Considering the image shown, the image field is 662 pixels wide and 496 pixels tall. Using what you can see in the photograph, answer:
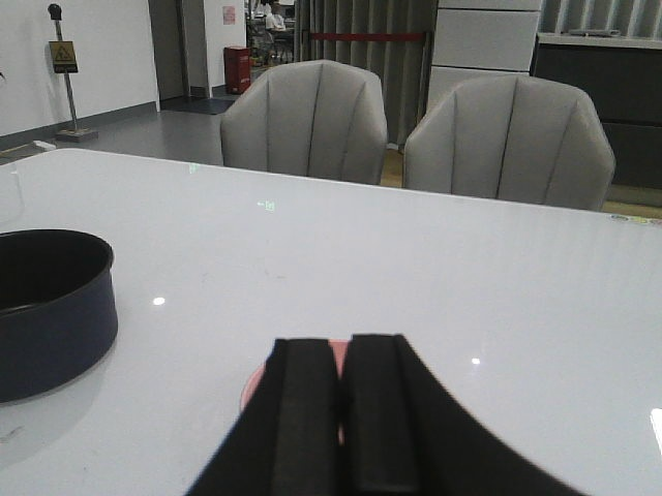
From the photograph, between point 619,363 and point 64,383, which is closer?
point 64,383

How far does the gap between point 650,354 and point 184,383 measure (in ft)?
1.45

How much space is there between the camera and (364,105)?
4.366 feet

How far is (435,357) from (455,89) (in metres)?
0.94

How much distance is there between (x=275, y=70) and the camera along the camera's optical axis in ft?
4.66

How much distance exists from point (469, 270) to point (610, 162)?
0.65m

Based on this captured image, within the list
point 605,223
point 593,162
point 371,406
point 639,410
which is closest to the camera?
point 371,406

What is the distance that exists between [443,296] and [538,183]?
761mm

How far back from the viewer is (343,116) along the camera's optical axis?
4.516ft

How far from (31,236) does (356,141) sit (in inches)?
36.55

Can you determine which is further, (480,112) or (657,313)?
(480,112)

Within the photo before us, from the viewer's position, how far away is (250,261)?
25.97 inches

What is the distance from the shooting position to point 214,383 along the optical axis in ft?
1.47

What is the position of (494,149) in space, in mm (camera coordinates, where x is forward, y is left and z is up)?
(1275, -416, 216)

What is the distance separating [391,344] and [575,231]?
2.464 feet

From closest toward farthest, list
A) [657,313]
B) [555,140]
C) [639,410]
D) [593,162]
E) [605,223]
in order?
[639,410] → [657,313] → [605,223] → [593,162] → [555,140]

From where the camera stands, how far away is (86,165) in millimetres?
1024

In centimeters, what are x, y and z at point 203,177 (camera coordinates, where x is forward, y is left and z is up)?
(97.3, 23.8, 11.2)

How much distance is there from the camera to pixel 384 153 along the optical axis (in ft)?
4.24

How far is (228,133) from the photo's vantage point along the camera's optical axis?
4.553 feet

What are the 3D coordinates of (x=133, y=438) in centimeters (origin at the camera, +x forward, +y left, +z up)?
(38.9, 14.7, -15.3)

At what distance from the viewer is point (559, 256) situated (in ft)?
2.28

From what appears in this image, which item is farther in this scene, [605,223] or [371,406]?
[605,223]
